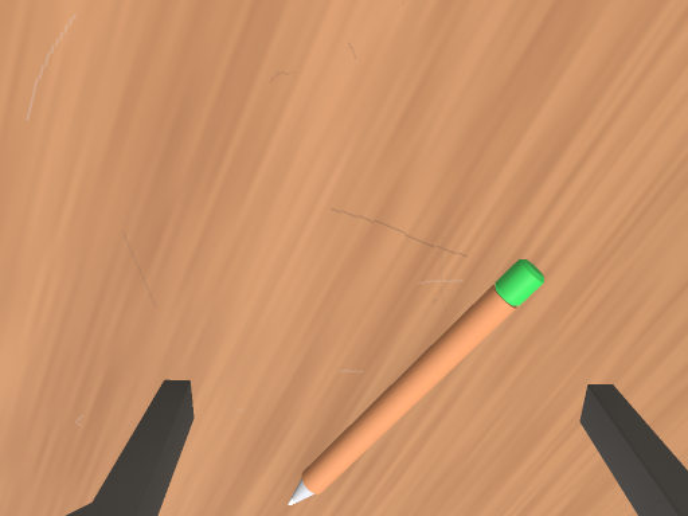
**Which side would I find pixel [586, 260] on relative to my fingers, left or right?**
Right

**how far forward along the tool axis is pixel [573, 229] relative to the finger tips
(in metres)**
0.011 m

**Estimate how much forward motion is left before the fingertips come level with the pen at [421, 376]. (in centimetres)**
0.7 cm

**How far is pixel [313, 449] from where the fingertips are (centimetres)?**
3.6 cm

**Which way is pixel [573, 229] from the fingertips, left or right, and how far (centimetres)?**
Right 4.2 cm

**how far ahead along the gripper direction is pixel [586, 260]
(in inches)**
0.5 in

